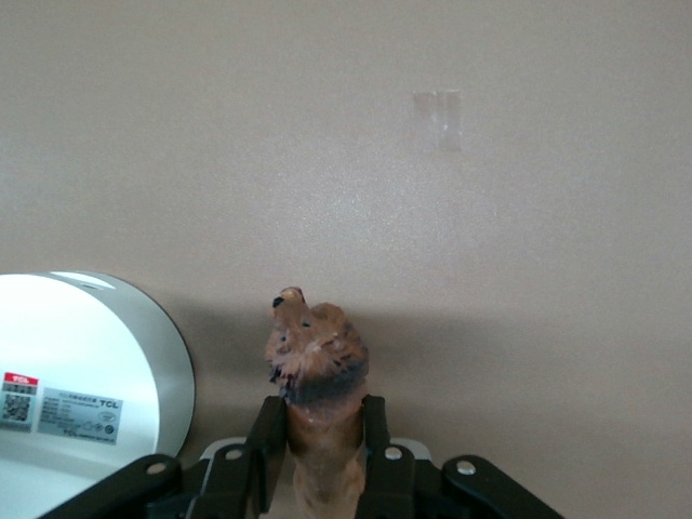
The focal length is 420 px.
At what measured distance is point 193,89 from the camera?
0.204 metres

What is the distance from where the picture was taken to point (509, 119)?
0.662 feet

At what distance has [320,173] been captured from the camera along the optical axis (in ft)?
0.668

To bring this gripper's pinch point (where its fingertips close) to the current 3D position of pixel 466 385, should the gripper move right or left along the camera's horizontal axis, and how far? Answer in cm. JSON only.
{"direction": "right", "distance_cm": 6.7}

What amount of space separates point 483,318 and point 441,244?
4.1 centimetres

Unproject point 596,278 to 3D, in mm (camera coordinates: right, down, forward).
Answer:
(120, 7, 201)

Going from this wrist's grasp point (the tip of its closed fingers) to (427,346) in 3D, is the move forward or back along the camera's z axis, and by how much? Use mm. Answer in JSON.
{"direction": "forward", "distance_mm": 39}

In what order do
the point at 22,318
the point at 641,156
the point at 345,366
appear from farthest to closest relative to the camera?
the point at 641,156 > the point at 22,318 > the point at 345,366

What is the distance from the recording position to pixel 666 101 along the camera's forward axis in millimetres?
200

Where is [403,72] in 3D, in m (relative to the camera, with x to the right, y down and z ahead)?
(0.026, -0.093, 0.203)

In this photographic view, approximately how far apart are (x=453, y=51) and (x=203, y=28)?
123 mm

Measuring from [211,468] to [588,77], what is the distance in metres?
0.229

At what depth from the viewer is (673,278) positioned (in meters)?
0.201

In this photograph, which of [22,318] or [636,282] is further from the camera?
[636,282]

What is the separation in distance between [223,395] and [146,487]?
105 mm

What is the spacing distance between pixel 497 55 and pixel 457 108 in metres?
0.032

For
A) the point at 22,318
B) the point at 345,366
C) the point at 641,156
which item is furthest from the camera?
the point at 641,156

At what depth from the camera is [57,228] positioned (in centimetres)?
20.6

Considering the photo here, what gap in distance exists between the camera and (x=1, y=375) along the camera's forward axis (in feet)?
0.576

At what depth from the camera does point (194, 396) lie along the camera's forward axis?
201 millimetres

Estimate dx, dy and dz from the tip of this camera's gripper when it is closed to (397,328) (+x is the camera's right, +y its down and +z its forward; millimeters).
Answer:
(34, -31, 39)

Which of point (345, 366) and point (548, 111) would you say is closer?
point (345, 366)

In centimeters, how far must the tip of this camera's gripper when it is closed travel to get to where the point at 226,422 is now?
6.6

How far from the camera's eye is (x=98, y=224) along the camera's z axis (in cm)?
20.5

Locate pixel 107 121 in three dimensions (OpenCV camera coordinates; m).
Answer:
(-0.119, -0.070, 0.205)

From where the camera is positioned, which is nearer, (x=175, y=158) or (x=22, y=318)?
(x=22, y=318)
